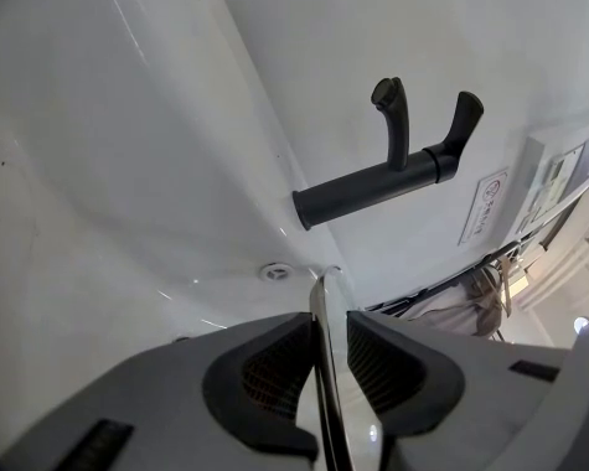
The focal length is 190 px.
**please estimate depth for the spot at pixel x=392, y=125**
about 0.132m

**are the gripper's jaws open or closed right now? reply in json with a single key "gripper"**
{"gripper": "closed"}

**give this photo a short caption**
gripper view of a bathroom sink

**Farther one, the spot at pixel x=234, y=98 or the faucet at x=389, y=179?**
the faucet at x=389, y=179

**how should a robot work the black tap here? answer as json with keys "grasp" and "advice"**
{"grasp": "the lever handle at the end opposite the base", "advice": "move the lever gently and don't pull on the spout or force it if it resists"}

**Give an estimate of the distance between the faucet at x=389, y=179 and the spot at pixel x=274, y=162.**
about 0.115m

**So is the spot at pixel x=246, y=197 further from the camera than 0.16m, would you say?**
no

